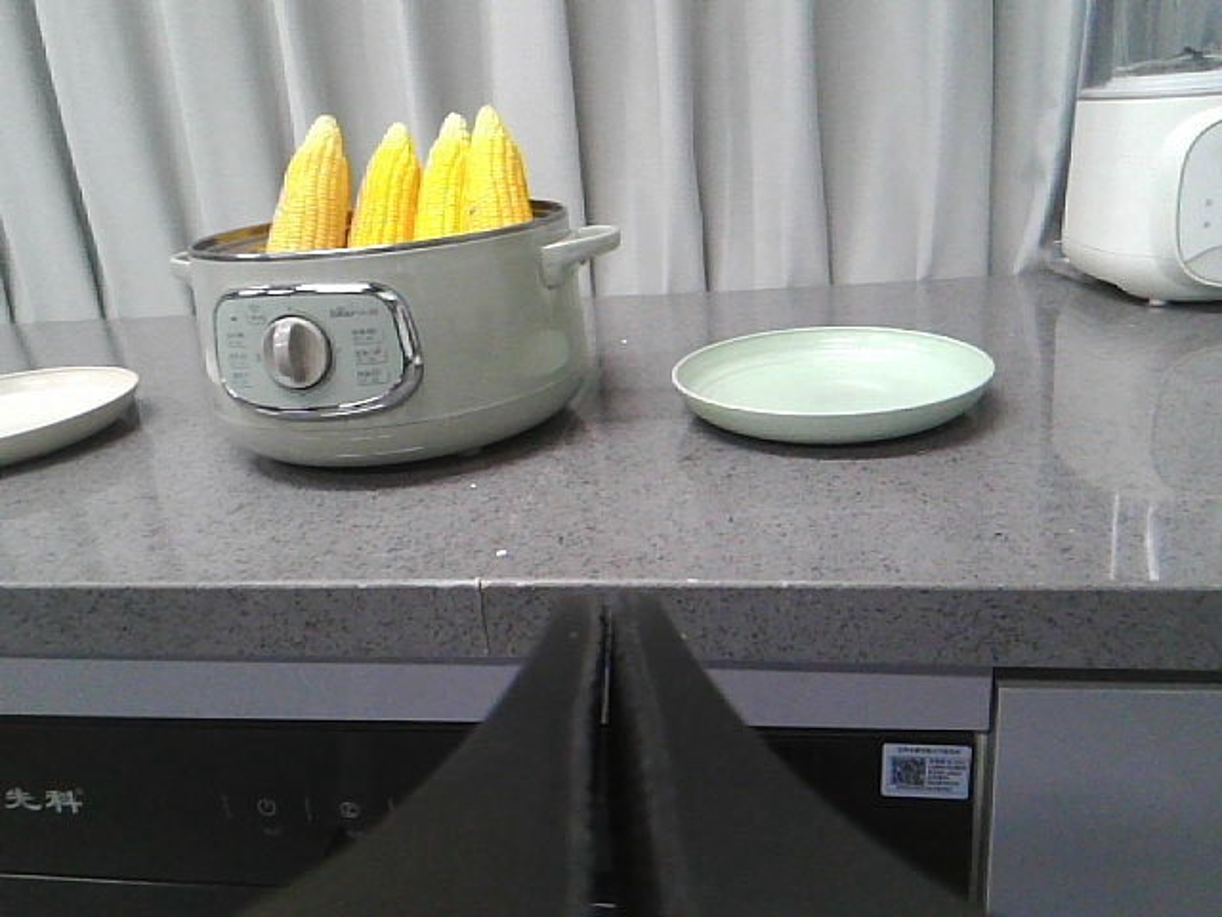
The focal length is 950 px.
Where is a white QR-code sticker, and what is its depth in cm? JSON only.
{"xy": [927, 770], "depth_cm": 44.5}
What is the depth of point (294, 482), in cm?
56.5
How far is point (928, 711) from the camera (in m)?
0.43
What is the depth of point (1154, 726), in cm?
41.6
